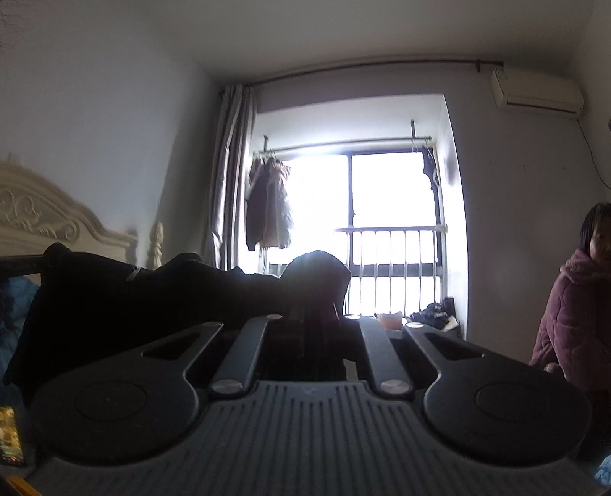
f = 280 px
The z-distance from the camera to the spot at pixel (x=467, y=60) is 1680 millimetres.
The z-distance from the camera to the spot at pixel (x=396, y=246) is 2370 millimetres.
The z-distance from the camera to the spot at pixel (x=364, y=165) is 2612 millimetres.
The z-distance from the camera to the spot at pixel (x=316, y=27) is 1664 millimetres.
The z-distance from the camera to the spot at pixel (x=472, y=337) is 1410 millimetres.
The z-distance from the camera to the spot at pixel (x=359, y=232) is 2475 millimetres.
